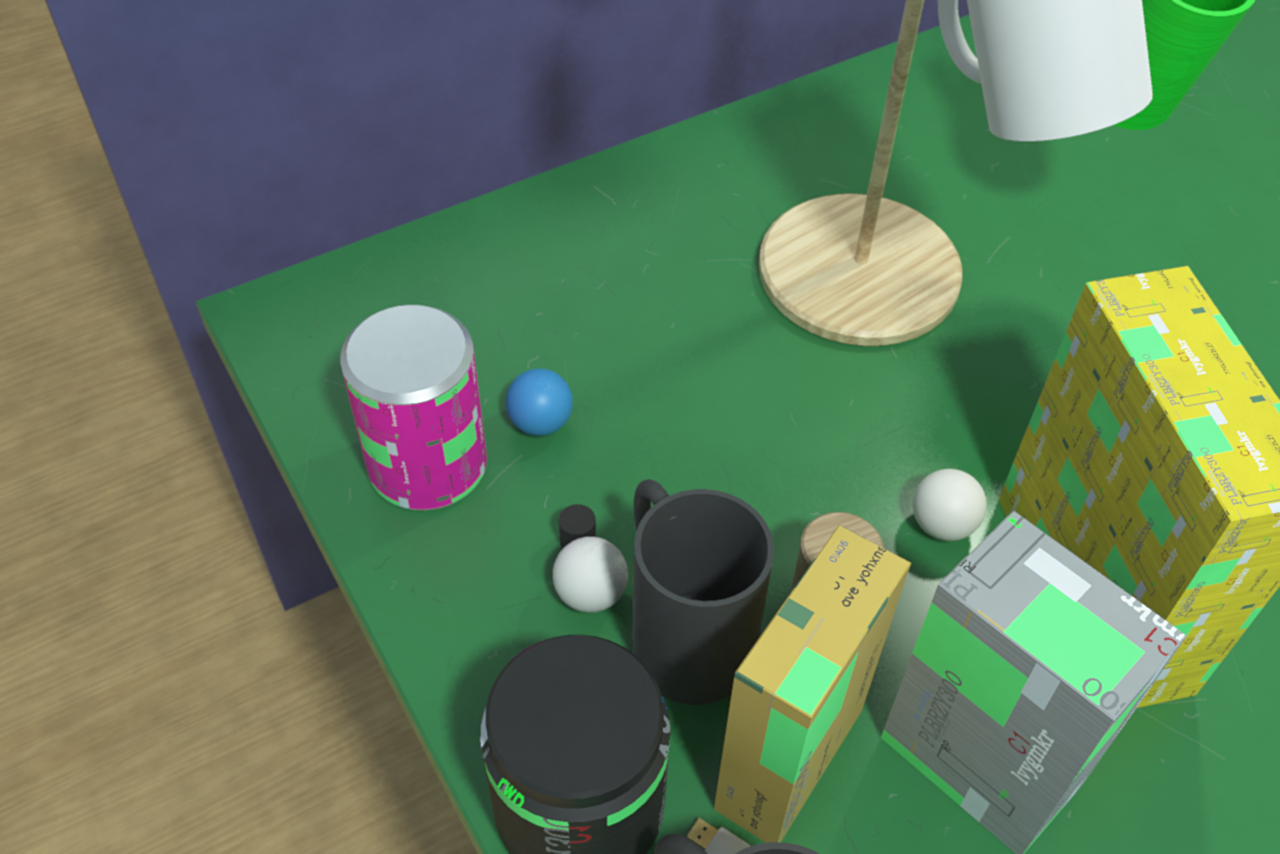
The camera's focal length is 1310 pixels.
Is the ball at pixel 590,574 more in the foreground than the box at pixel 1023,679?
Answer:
no
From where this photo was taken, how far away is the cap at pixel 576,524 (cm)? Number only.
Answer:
76.4
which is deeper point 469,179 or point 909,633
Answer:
point 469,179
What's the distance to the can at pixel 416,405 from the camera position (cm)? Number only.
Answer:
71.5
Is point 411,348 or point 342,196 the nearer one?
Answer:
point 411,348
